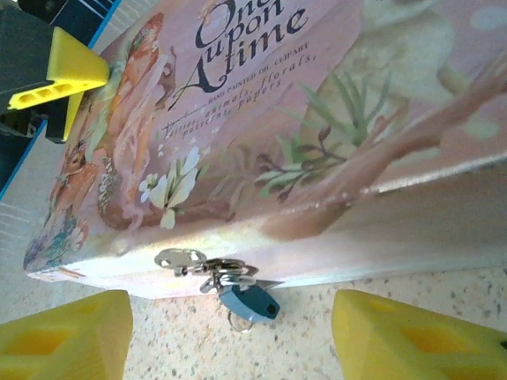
The tiny blue-teal padlock is approximately 1.7 centimeters in width.
Of the silvery hasp and the tiny blue-teal padlock, the one in front from the camera's view is the silvery hasp.
